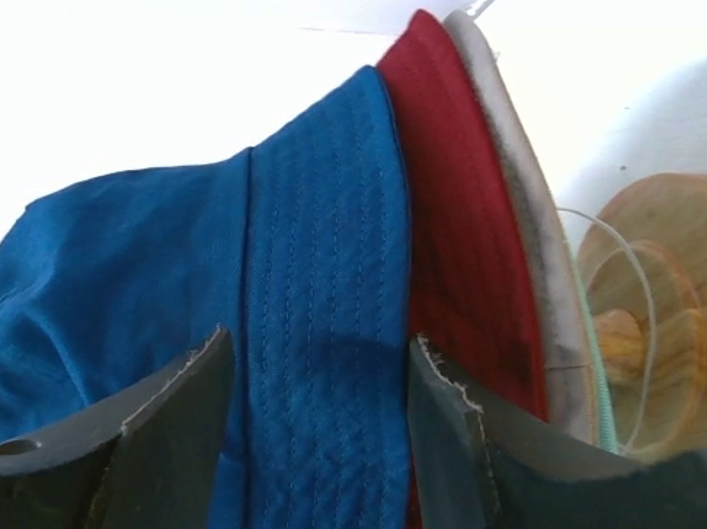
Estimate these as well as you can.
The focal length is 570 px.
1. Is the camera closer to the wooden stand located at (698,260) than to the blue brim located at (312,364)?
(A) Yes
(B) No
B
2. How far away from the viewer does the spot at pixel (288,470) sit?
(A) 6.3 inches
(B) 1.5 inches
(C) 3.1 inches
A
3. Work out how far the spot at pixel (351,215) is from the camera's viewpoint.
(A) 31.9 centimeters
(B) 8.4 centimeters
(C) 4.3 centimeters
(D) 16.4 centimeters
D
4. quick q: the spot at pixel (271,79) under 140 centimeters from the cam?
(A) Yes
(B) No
A
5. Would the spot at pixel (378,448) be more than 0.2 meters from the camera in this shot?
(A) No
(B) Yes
A
